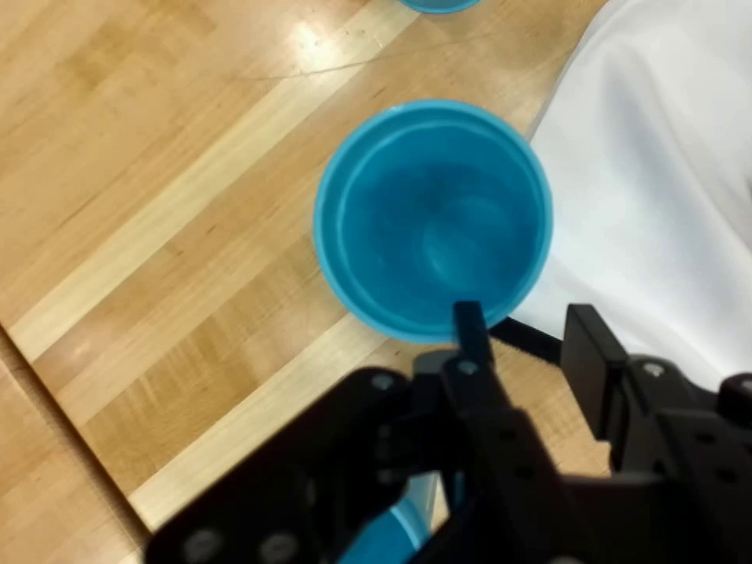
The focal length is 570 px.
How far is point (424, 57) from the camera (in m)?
0.326
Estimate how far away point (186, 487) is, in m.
0.346
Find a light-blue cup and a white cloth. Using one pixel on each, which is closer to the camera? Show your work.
Light-blue cup: at (433, 220), depth ≈ 25.4 cm
White cloth: at (711, 87), depth ≈ 30.3 cm
Comparison: 25.4 < 30.3
Closer to the camera: light-blue cup
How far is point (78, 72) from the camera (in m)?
0.356
